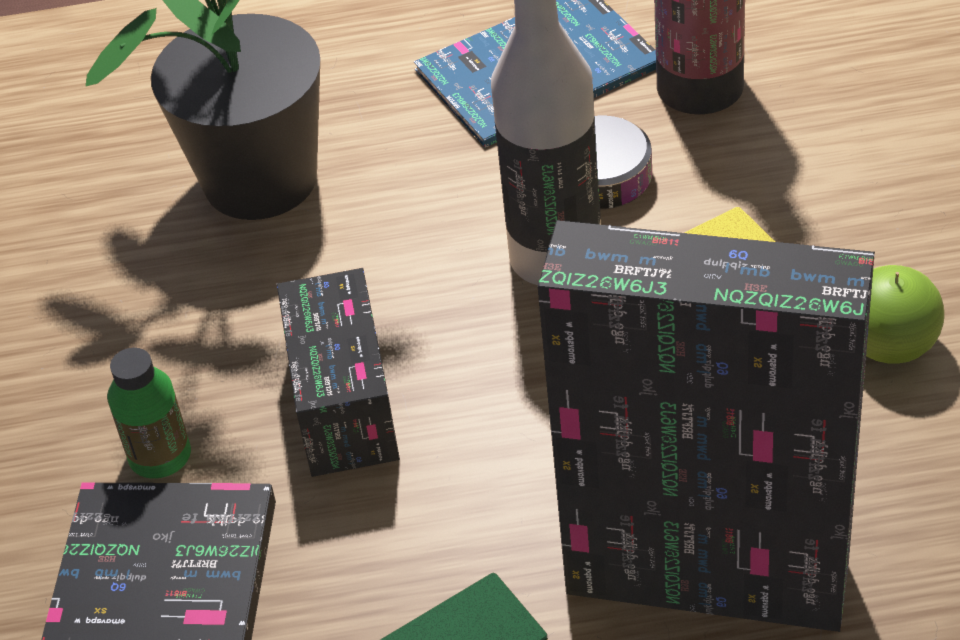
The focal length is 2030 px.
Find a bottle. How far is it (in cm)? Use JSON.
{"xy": [147, 415], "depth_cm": 147.4}
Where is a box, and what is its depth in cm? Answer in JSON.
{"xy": [705, 418], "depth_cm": 124.8}
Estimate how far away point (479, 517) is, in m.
1.48
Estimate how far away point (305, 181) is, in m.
1.70
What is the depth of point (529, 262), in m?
1.61
